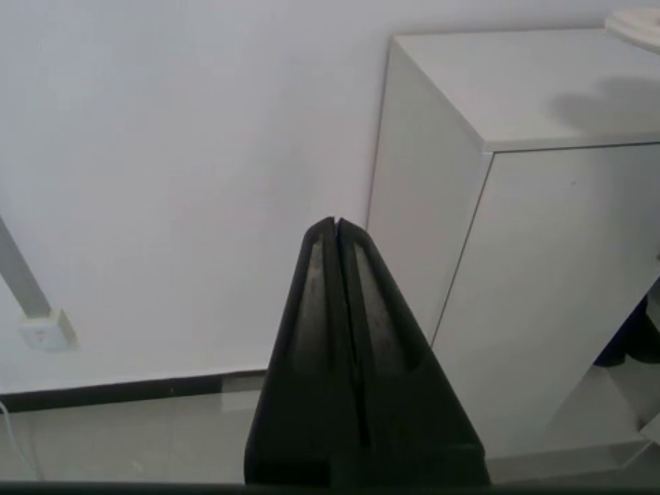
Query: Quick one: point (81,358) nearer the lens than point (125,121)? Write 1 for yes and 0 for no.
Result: 0
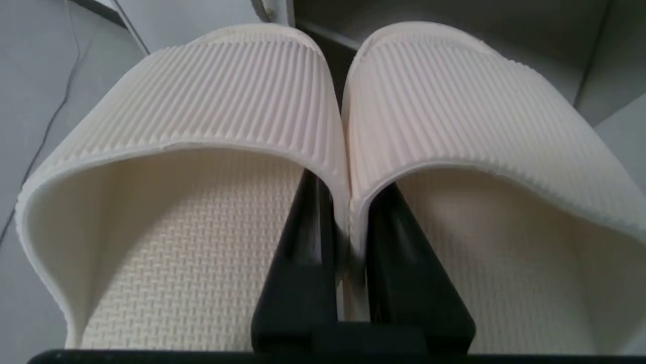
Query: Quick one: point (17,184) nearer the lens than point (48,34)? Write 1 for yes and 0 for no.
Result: 1
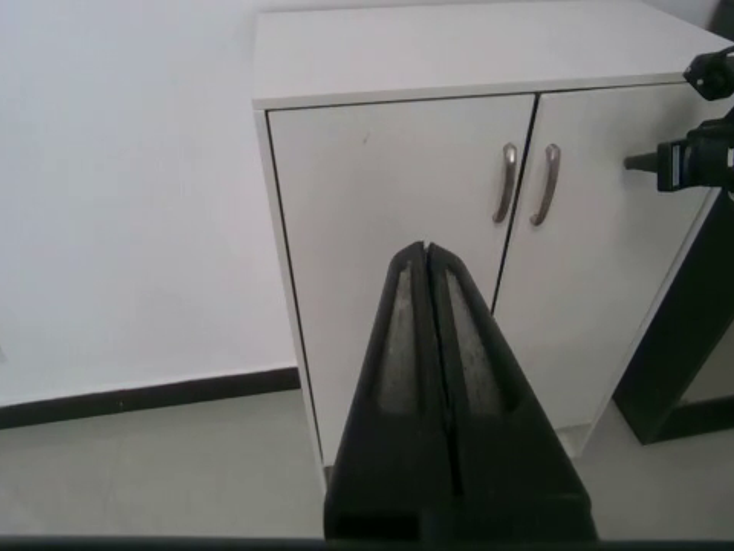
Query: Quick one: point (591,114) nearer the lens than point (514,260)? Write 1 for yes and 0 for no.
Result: 1
